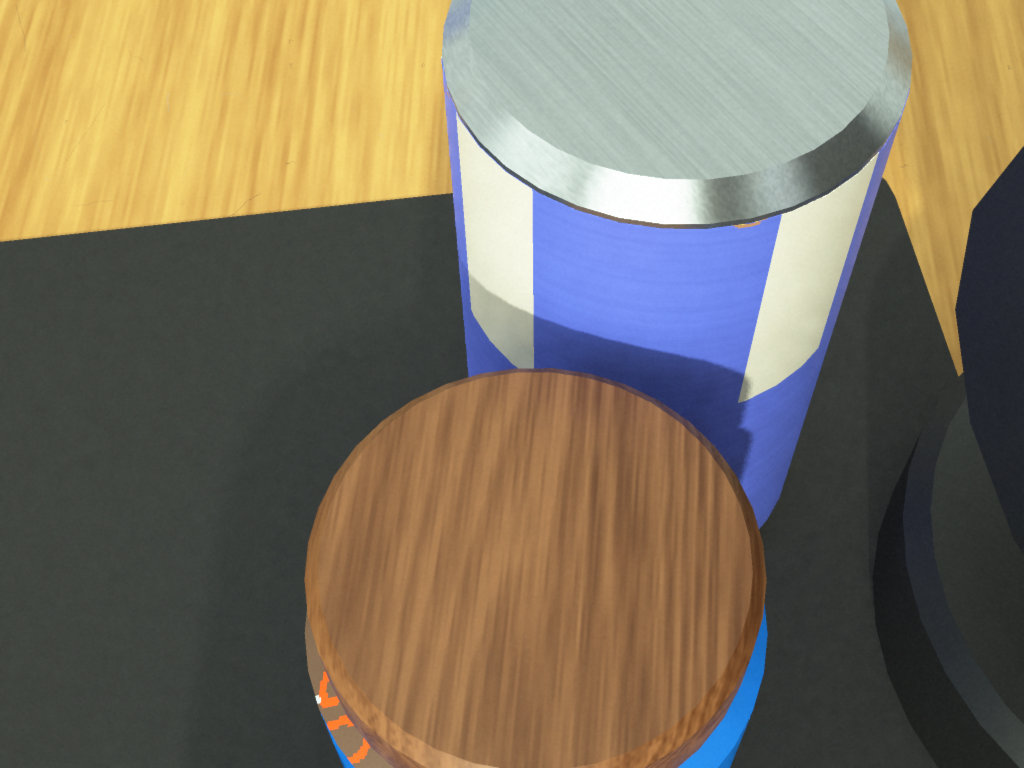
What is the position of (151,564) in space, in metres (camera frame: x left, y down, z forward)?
(0.074, 0.037, 0.282)

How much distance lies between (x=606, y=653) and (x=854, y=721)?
0.11m

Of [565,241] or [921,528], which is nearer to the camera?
[565,241]

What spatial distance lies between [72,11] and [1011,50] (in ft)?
0.81

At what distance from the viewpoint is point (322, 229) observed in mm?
327

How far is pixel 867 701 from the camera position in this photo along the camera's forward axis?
0.864ft

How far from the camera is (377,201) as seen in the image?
33.1cm

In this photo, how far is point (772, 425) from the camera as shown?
0.23 m

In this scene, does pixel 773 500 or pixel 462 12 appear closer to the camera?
pixel 462 12

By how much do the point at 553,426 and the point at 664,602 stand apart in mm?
29

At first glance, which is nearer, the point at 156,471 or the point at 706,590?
the point at 706,590

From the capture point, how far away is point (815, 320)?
21.1 cm

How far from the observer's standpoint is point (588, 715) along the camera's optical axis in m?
0.17

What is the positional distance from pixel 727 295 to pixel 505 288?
0.115 feet

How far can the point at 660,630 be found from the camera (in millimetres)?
172

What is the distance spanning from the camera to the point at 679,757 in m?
0.17

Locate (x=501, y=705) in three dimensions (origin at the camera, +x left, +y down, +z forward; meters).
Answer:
(0.001, 0.039, 0.167)
